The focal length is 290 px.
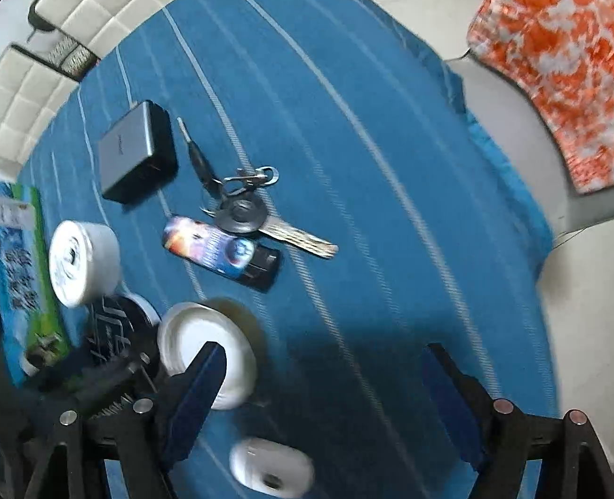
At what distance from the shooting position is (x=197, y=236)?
0.634 ft

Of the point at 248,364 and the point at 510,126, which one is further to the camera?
the point at 510,126

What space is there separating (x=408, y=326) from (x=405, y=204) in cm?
7.5

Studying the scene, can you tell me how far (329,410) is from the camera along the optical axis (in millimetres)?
177

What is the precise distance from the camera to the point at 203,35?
20.1 cm

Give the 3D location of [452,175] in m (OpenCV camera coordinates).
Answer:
(0.090, -0.047, 0.162)

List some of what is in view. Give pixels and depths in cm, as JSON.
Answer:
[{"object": "white jar lid", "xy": [204, 331], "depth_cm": 17.7}, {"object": "charger", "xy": [135, 153], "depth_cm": 18.4}]

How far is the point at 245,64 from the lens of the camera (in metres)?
0.19

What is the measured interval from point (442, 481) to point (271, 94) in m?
0.32

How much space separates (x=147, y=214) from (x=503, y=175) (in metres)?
0.52

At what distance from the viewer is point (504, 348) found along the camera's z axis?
0.15 meters

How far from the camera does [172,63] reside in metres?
0.21

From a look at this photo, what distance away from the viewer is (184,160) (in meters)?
0.20

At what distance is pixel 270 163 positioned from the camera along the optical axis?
7.33 inches

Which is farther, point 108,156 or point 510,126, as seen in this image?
point 510,126

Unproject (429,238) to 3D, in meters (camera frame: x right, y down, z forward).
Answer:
(0.073, -0.007, 0.164)

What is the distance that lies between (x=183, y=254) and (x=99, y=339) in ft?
0.35

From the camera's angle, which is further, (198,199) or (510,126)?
(510,126)
